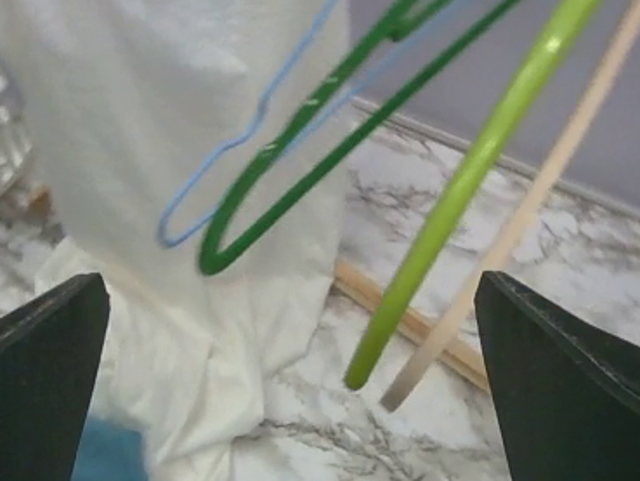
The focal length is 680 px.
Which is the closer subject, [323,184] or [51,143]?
[51,143]

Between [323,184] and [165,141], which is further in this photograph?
[323,184]

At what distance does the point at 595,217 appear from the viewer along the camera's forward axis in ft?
2.596

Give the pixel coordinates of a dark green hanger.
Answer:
[330, 143]

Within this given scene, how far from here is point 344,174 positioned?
642mm

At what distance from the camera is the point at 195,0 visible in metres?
0.505

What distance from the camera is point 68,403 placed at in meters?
0.128

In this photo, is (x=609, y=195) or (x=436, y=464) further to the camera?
(x=609, y=195)

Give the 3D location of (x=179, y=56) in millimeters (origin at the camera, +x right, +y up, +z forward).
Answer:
(-103, 135, 490)

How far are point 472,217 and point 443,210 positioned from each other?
0.533 m

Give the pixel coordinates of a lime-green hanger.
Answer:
[519, 98]

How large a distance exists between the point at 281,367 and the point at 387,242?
184mm

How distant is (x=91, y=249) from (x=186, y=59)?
196 mm

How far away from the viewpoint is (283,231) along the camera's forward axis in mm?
660

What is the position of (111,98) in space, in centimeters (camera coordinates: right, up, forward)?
(-13.9, 9.5, 44.8)

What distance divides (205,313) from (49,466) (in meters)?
0.514

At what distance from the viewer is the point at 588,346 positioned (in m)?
0.100

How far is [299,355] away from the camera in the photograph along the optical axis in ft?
2.179

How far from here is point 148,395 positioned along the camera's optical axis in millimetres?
562
